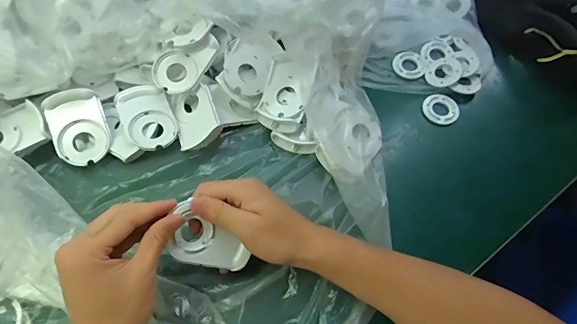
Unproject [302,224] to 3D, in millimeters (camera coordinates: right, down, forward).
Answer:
(13, 57, 342)

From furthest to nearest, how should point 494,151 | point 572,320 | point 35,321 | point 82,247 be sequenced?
point 572,320 → point 494,151 → point 35,321 → point 82,247

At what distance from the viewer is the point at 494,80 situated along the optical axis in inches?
19.71

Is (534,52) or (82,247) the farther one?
(534,52)

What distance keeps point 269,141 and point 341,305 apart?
199 mm

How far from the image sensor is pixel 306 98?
0.421 metres

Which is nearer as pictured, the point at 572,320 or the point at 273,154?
the point at 273,154

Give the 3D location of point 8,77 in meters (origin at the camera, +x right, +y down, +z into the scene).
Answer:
(-0.311, -0.094, 0.418)

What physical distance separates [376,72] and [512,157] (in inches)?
7.81

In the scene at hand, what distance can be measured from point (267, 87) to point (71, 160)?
234mm

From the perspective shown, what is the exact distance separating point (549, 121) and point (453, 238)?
20.6 centimetres

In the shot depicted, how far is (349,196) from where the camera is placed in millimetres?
397

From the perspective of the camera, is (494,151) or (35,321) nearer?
(35,321)

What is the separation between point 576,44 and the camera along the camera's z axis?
1.444 feet

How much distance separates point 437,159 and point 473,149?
4.9 centimetres

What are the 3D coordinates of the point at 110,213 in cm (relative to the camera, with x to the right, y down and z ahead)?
(-14.1, 4.1, 29.9)

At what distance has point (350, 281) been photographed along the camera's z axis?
0.328 metres

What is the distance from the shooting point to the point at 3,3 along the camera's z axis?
1.384 ft

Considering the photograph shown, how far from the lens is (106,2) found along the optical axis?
0.456m

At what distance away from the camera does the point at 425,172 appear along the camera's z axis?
44.6 centimetres

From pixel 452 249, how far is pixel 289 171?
0.644 feet

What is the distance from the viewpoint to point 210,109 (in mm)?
428

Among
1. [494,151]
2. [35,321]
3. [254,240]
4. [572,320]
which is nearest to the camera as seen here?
[254,240]
